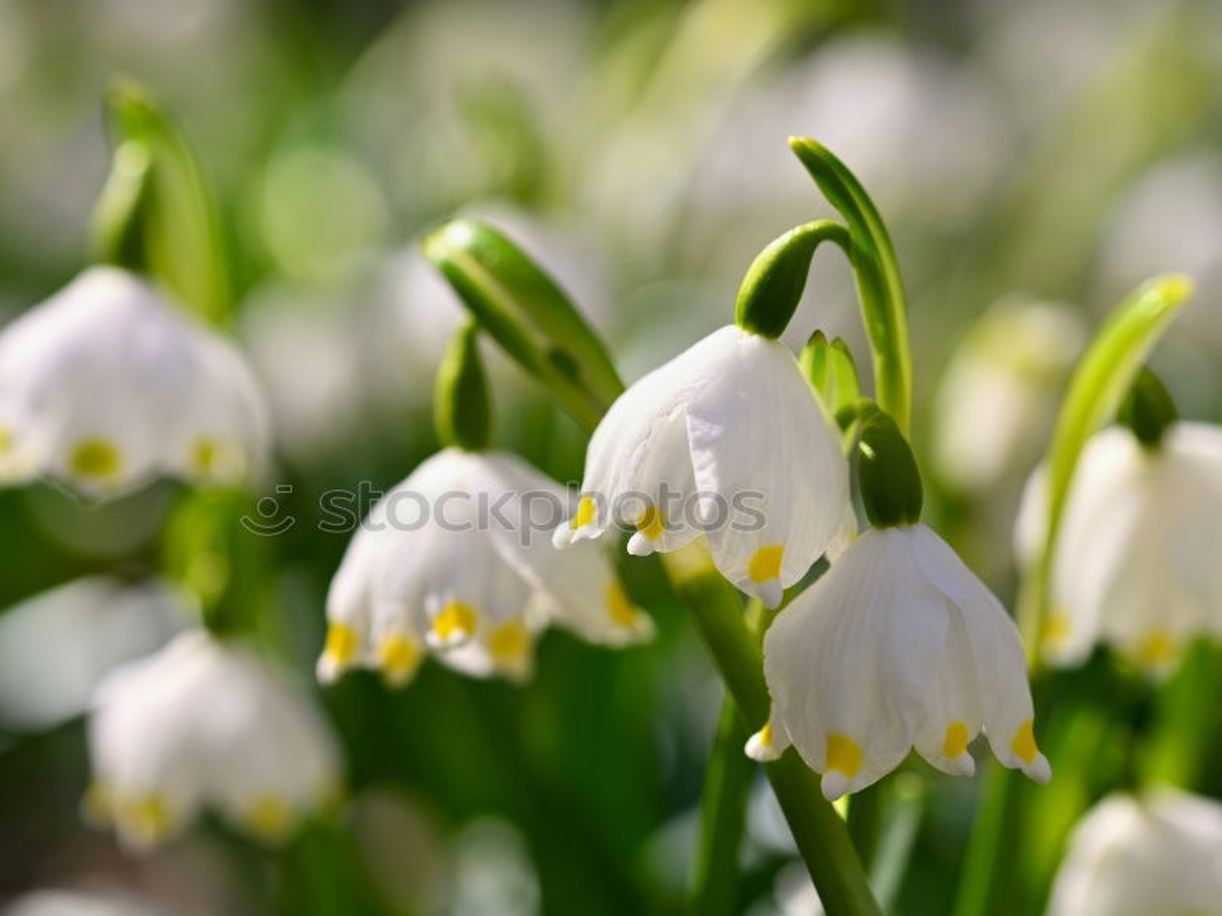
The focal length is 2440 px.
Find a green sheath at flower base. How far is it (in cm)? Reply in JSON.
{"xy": [868, 275], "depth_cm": 21.1}
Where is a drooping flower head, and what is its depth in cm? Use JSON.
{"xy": [895, 649], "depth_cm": 19.9}
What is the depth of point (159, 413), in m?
0.260
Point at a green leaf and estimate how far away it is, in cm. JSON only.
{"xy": [1094, 411], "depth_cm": 23.8}
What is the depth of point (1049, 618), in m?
0.244
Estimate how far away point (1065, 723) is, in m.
0.283
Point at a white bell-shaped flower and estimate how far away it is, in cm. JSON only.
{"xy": [468, 575], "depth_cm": 23.1}
